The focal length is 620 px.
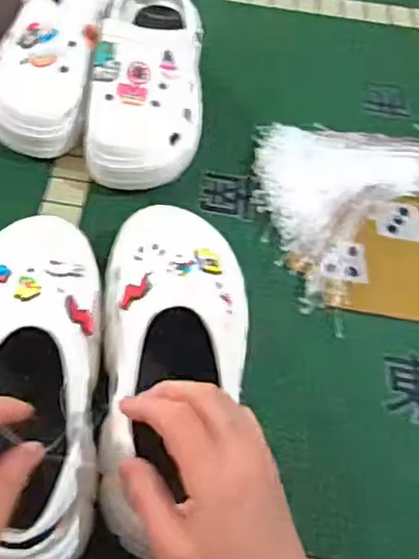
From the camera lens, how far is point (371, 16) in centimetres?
81.0

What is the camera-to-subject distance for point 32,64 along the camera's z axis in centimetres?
57.4

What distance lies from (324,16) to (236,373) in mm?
553

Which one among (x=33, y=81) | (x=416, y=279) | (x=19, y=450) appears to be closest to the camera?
(x=19, y=450)

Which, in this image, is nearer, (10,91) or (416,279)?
(10,91)

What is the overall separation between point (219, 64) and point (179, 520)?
0.561m

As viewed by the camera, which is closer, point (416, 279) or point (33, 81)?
point (33, 81)

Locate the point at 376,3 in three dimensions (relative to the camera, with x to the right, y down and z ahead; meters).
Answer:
(0.227, -0.376, 0.835)

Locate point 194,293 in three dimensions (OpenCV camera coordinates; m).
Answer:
(-0.011, 0.009, 0.450)

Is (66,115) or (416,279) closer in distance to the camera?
(66,115)

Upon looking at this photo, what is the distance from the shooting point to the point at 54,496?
1.306 ft

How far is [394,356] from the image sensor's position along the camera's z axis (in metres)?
0.574

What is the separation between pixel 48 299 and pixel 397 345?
31.1 centimetres

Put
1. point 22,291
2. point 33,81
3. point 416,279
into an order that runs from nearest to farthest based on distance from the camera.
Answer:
point 22,291 < point 33,81 < point 416,279

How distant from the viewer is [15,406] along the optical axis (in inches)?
14.32

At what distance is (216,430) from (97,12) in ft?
1.403

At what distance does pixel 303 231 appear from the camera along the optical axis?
60.0cm

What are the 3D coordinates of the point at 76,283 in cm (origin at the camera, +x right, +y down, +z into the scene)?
(-10.0, 0.2, 46.6)

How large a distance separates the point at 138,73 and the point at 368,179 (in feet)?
0.801

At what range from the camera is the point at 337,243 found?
60.3 cm

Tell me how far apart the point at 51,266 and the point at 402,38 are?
1.867 ft

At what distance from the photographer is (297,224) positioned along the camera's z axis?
1.977 feet

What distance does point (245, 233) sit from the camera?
61.1 centimetres
